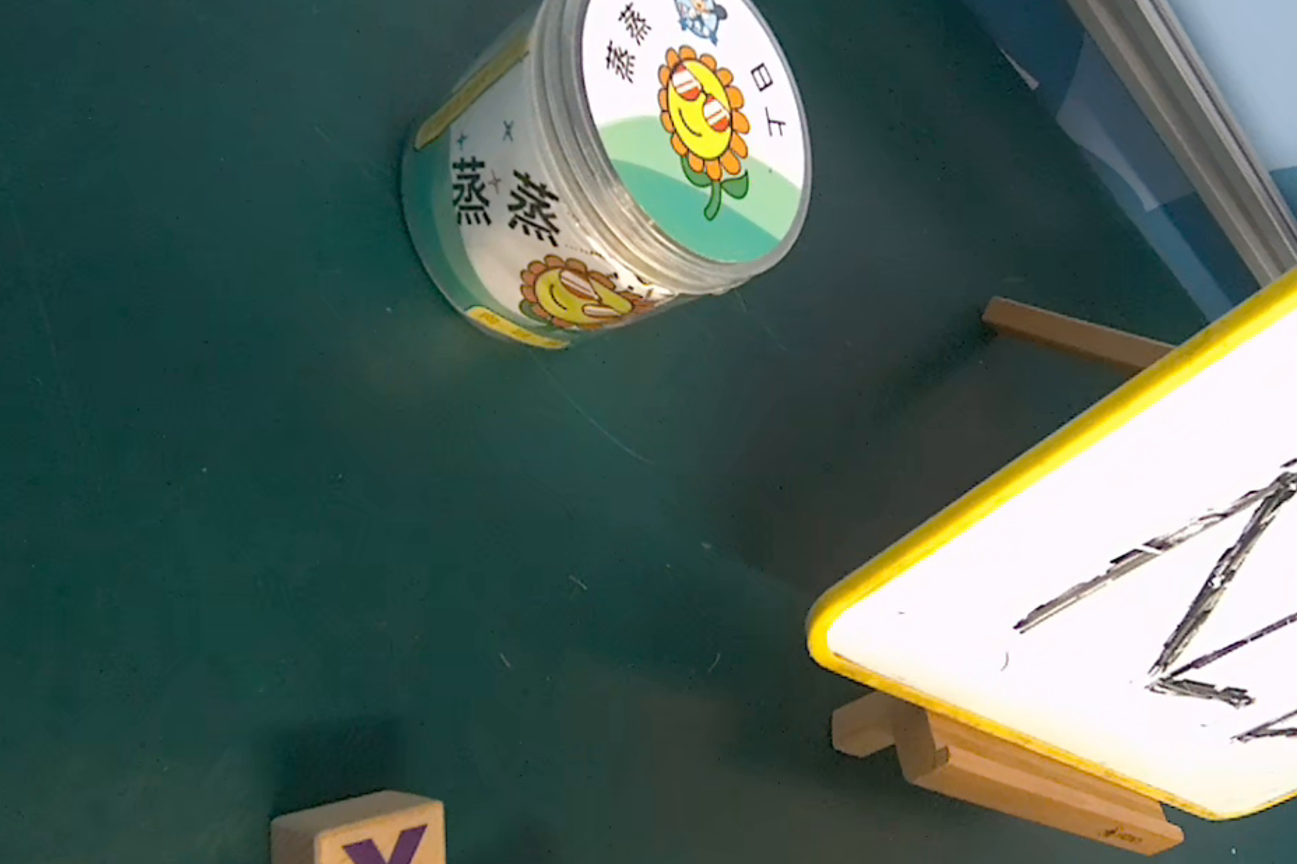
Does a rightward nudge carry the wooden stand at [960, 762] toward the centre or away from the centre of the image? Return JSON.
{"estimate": "away from the centre"}
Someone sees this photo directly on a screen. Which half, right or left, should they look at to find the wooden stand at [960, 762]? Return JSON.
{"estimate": "right"}
